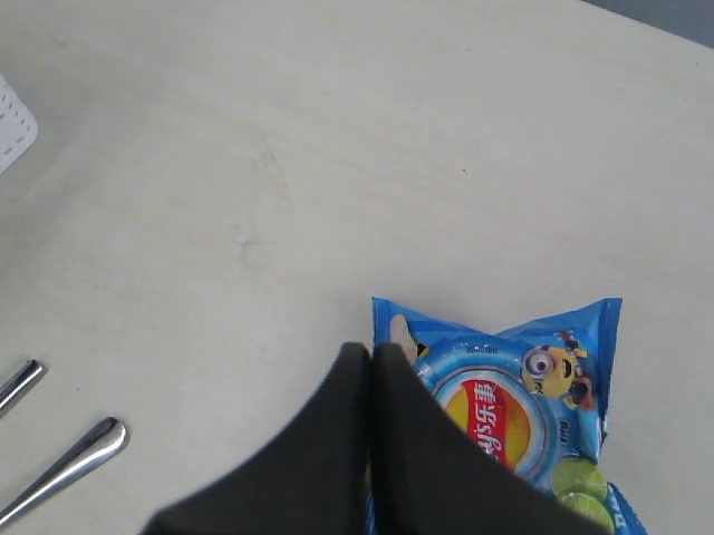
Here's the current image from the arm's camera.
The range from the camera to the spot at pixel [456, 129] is 35.5 cm.
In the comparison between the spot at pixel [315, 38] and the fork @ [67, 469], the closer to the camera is the fork @ [67, 469].
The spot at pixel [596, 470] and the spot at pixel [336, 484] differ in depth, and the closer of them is the spot at pixel [336, 484].
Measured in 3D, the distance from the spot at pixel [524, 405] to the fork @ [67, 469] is 23.0 cm.
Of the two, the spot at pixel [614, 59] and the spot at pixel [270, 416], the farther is the spot at pixel [614, 59].
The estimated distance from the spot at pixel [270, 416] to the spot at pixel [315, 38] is 25.0 cm.
